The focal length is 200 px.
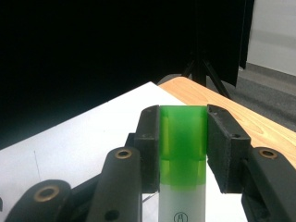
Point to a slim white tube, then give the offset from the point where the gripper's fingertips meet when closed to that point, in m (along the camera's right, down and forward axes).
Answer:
[182, 152], offset (-0.002, 0.013, -0.018)

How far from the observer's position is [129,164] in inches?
2.59

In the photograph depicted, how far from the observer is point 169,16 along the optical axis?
114.7 centimetres

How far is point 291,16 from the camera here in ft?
4.195

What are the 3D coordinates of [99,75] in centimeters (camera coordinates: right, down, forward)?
(-24.3, -18.0, 104.3)

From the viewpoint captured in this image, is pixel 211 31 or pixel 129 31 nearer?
pixel 129 31

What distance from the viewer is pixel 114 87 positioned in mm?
1123

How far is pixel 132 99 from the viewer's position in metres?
0.478

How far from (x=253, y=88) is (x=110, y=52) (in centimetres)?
114.6

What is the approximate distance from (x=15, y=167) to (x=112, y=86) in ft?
2.548

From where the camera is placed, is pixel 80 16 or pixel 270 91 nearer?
pixel 80 16

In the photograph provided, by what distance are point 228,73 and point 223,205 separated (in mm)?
1176

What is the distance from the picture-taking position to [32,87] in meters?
0.893

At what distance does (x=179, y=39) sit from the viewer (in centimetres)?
124.9

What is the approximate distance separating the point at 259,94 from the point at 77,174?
4.888 feet

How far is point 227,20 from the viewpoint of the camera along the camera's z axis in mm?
1117

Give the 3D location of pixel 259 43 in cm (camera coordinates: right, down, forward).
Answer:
(91.0, -54.8, 156.1)

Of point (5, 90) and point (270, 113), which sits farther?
point (270, 113)
